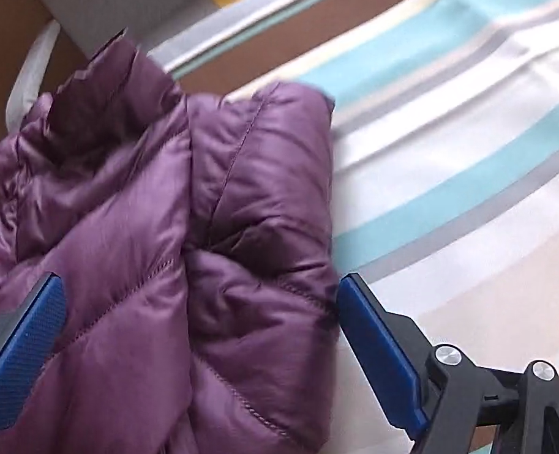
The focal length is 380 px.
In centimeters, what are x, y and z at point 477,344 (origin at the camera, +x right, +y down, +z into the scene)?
(7.5, 4.4, 12.1)

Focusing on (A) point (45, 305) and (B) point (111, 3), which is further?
(B) point (111, 3)

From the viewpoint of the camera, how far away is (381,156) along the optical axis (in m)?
0.172

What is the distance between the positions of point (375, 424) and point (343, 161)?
118mm

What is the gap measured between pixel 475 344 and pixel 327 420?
0.060 metres

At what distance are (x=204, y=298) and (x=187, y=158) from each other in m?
0.063

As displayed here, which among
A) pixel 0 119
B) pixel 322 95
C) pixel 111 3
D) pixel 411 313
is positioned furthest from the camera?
pixel 0 119

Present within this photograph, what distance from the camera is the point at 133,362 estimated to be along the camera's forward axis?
0.109 m

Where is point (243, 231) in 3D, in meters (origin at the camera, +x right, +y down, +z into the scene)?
(-0.013, 0.002, 0.133)

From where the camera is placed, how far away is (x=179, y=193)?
0.473 ft

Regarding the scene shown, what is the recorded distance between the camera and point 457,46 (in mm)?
180

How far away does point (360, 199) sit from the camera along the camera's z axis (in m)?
0.167

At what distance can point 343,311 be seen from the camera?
0.390ft

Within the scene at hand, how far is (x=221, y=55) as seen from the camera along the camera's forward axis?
0.258 m

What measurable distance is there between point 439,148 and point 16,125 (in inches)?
25.69

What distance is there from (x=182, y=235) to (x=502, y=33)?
0.207 m

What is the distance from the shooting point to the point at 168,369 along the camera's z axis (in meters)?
0.109

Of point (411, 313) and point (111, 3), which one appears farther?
point (111, 3)

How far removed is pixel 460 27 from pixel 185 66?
0.679 ft

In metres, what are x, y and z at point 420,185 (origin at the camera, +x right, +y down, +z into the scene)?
(0.063, -0.017, 0.158)

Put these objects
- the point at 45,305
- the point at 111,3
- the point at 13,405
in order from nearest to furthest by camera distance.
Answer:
1. the point at 13,405
2. the point at 45,305
3. the point at 111,3

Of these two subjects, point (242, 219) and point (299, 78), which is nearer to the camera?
point (242, 219)

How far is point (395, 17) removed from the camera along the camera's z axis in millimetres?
209
